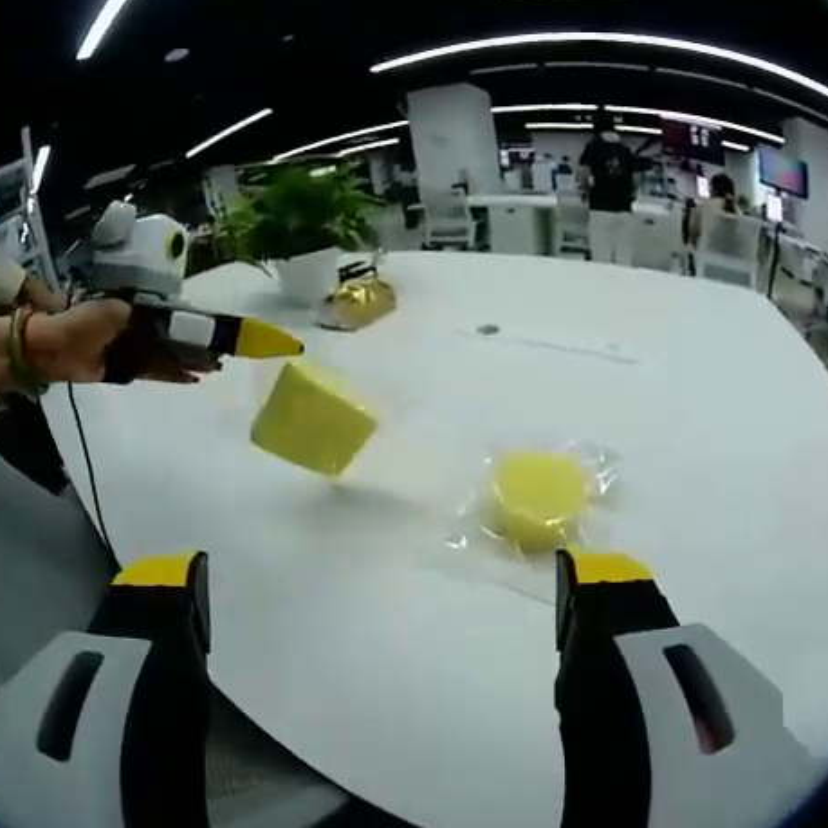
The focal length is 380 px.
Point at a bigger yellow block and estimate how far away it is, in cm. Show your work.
Pixel: (312, 423)
Endpoints: (270, 396), (362, 445)
Apparent size = √((362 − 270)² + (445 − 396)²) = 104 px
True size ≈ 8.2 cm
Distance = focal length × true size ÷ apparent size = 380 × 8.2 ÷ 104 = 30.0 cm
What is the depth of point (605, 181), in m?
2.011
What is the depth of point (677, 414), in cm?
35.0
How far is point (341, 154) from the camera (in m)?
4.762
